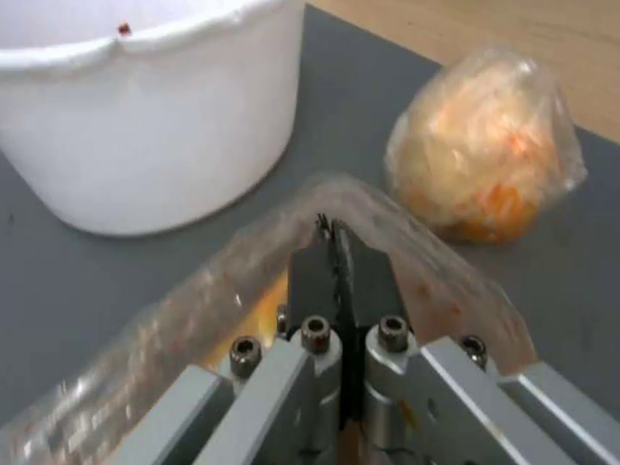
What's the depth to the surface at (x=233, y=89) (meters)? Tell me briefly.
About 0.182 m.
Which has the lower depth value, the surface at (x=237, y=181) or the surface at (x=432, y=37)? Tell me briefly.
Going with the surface at (x=237, y=181).
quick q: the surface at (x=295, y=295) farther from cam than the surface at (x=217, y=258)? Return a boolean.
False
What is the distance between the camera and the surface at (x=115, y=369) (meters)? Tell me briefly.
0.162 m or so.
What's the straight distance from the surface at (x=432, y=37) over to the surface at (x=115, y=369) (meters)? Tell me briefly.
Roughly 0.365 m in a straight line.
